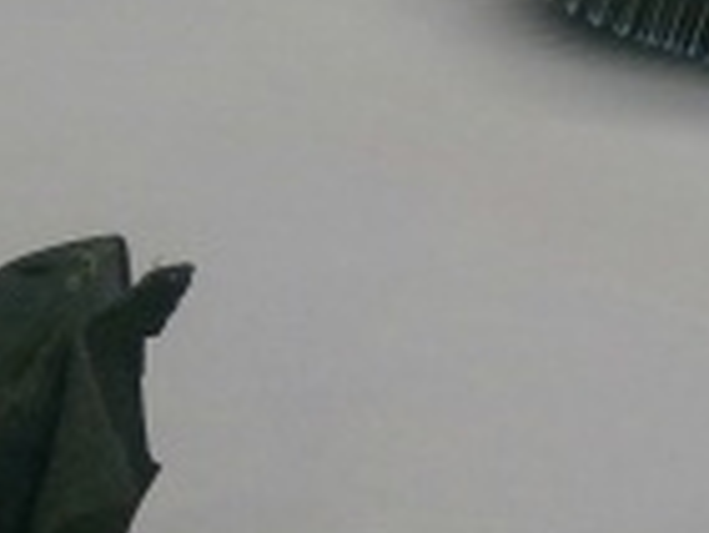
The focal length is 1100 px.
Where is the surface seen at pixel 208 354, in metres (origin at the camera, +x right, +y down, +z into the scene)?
(-0.026, 0.016, 0.196)

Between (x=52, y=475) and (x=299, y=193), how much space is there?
0.154 metres

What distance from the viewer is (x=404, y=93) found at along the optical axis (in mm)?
273

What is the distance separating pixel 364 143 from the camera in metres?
0.254

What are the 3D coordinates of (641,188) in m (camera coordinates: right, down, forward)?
(0.067, -0.018, 0.254)

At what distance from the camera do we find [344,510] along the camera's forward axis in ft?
0.567

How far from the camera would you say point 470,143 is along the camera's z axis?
0.260m

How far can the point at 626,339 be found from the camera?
212mm

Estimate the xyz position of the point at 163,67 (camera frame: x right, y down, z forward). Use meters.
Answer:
(-0.045, -0.046, 0.268)

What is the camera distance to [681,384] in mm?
205

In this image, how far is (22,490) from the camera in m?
0.081

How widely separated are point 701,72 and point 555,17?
44 millimetres

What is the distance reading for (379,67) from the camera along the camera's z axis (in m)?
0.280

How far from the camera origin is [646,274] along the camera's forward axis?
0.229 meters

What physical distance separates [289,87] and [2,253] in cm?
8.6
